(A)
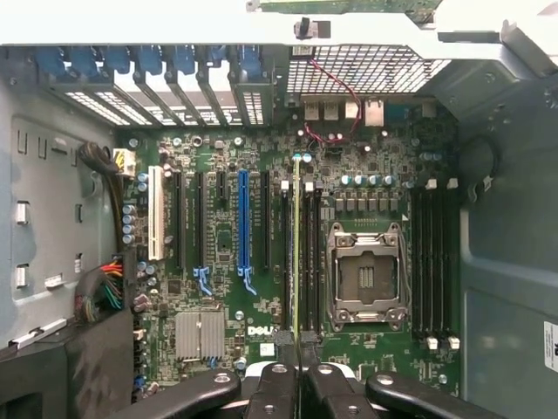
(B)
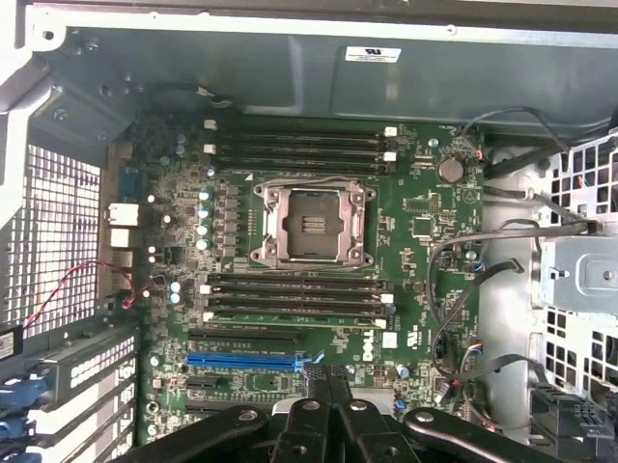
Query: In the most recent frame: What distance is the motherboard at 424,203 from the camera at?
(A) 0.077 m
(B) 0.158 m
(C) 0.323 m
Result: C
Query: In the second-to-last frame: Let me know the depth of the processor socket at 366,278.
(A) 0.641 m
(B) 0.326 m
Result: B
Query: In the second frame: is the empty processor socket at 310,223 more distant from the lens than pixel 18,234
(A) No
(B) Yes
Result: B
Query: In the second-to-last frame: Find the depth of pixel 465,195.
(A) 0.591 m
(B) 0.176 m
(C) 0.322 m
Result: C
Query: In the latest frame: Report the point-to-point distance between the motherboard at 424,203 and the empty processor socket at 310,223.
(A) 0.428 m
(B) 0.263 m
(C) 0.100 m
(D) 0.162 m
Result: C
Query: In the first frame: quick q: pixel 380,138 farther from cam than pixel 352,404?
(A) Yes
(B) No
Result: A
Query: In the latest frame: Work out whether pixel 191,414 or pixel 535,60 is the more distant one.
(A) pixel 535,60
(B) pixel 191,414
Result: B
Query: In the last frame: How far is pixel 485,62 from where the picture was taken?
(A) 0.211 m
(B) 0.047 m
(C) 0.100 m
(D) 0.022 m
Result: A
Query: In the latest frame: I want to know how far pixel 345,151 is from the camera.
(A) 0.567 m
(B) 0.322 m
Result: B
